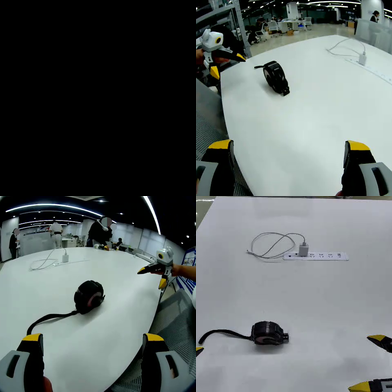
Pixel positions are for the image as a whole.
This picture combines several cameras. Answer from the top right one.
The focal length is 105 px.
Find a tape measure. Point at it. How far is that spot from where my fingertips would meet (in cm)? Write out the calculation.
Where the fingertips would meet: pixel (292, 137), depth ≈ 12.5 cm
Tape measure: pixel (275, 76), depth ≈ 28.8 cm
Ahead = object depth − fingertip depth = 28.8 − 12.5 = 16.3 cm
Right of the fingertips ≈ -4.1 cm
Down from the fingertips ≈ -9.9 cm
Distance = √(ahead² + right² + down²) = √(16.3² + (-4.1)² + (-9.9)²) = 19.5 cm
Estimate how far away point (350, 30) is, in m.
3.794
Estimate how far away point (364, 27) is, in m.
0.731
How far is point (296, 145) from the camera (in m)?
0.194
